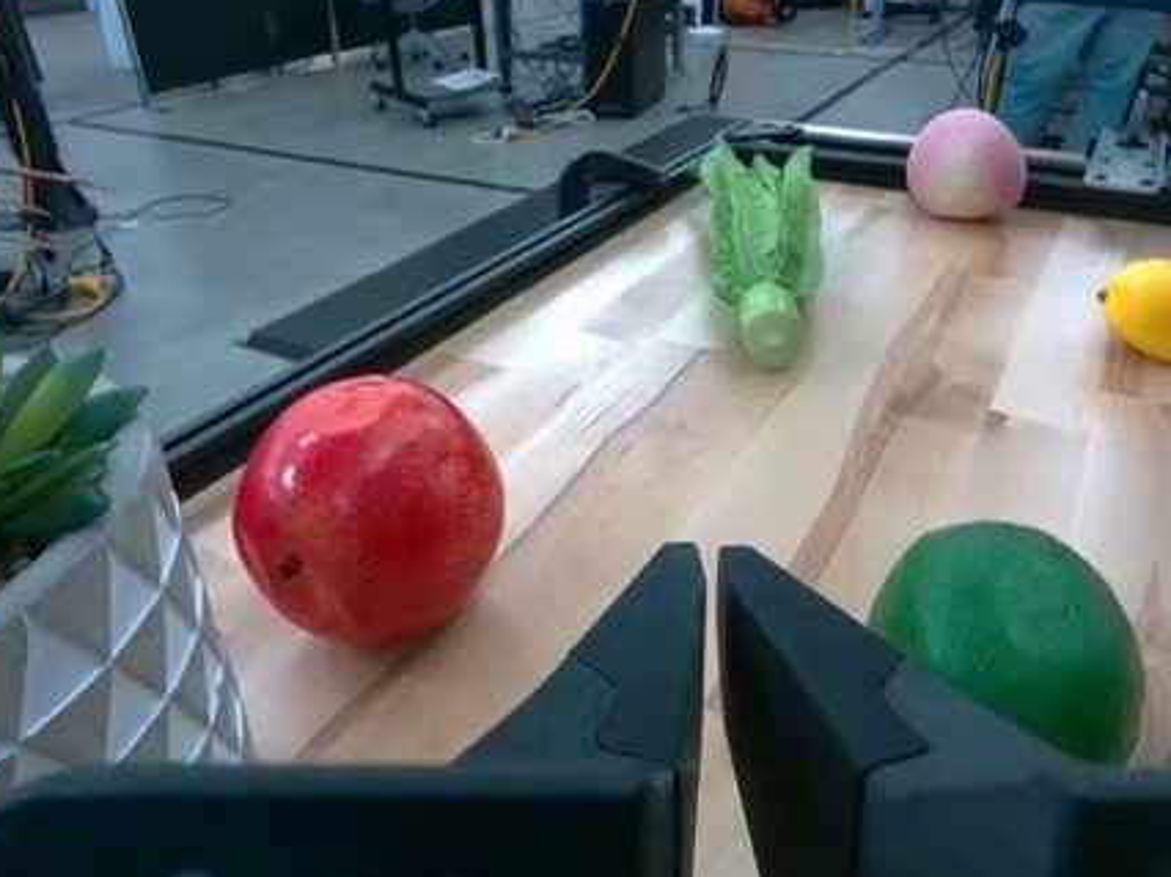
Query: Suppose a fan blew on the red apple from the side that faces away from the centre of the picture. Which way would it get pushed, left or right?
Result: right
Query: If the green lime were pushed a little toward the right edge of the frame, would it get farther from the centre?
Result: yes
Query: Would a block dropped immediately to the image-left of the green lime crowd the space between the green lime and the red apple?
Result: yes
